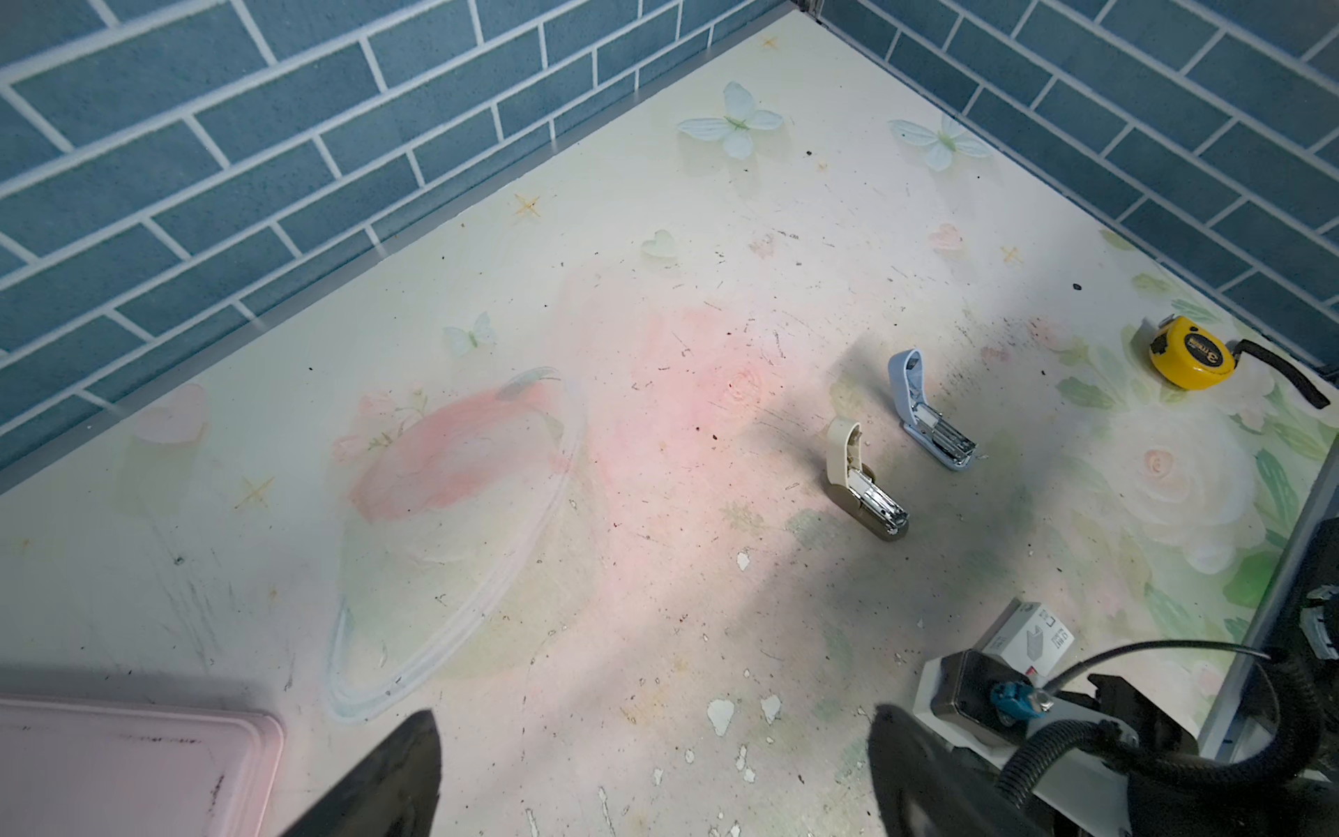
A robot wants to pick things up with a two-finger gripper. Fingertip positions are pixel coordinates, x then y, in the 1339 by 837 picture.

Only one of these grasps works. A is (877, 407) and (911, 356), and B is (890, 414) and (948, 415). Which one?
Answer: A

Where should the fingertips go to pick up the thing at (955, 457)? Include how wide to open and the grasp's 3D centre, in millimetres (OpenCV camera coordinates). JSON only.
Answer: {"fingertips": [[900, 444], [934, 383]], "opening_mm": 68, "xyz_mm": [224, -34, 396]}

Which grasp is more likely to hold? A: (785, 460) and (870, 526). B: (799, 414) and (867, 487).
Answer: B

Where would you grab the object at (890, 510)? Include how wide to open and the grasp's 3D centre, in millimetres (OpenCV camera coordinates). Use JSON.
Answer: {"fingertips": [[811, 421], [894, 483]], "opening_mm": 72, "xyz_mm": [150, -3, 352]}

